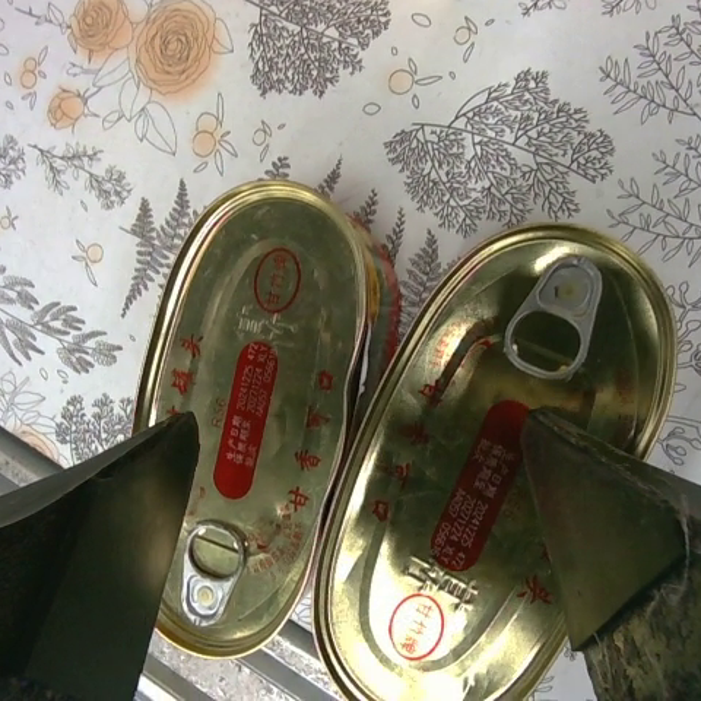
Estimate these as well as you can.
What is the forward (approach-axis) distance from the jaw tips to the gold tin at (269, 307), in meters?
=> Around 0.04 m forward.
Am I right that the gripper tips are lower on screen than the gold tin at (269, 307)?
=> Yes.
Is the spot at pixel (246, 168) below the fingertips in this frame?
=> No.
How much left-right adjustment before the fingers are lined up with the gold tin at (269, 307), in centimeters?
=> 3 cm left to line up with the gold tin at (269, 307).
